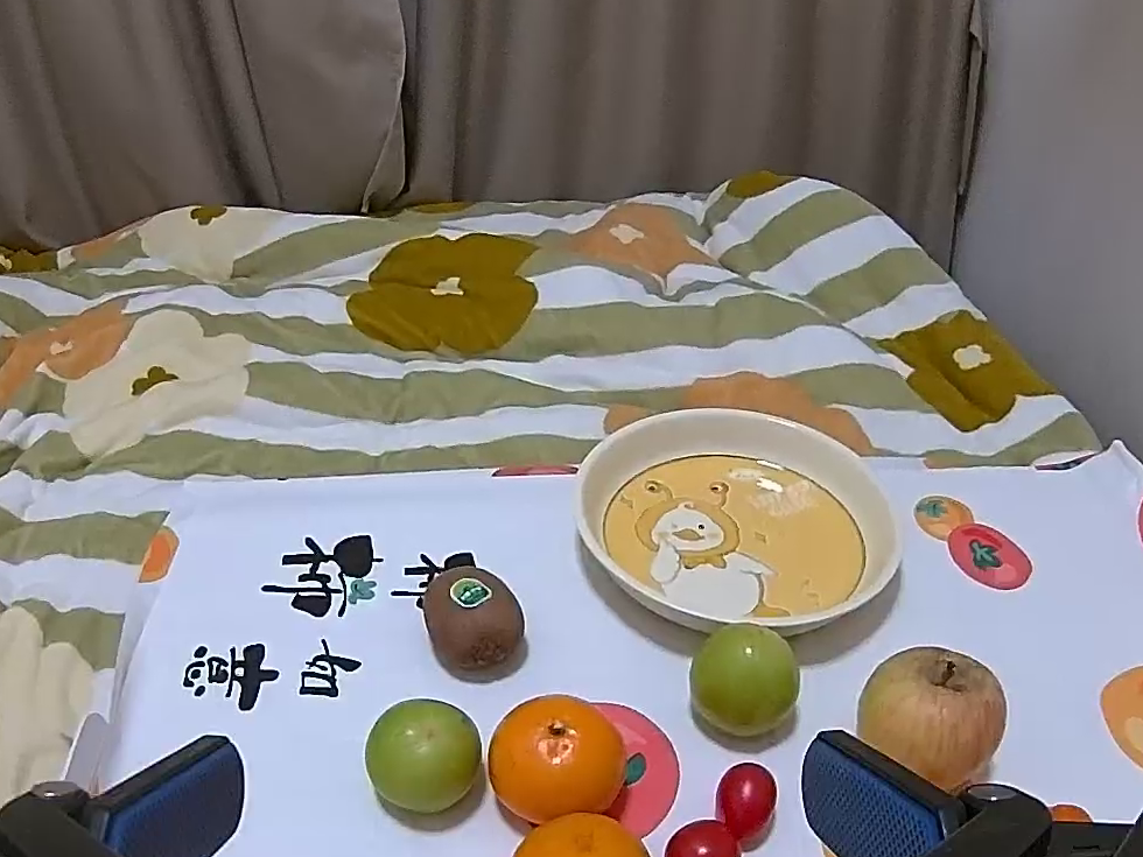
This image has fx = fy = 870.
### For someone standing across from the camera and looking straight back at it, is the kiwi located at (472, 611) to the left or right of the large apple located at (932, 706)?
Right.

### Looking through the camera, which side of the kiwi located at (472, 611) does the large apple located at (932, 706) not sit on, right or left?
Left.

